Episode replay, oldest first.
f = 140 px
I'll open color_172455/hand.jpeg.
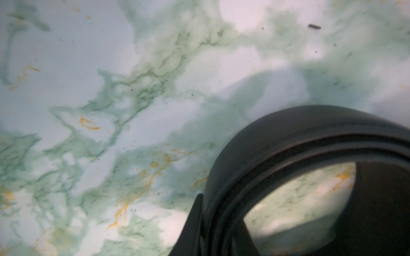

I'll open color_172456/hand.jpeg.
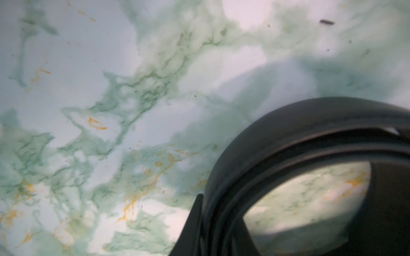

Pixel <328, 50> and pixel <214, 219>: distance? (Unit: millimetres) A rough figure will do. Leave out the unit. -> 95
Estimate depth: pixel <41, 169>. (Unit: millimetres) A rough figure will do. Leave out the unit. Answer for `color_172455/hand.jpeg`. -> 95
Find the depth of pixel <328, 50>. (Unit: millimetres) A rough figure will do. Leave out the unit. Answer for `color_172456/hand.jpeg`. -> 69
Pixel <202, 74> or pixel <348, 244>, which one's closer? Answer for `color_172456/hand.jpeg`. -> pixel <202, 74>
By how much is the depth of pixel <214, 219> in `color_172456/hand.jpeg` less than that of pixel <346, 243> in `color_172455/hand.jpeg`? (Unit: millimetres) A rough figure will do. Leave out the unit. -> 33
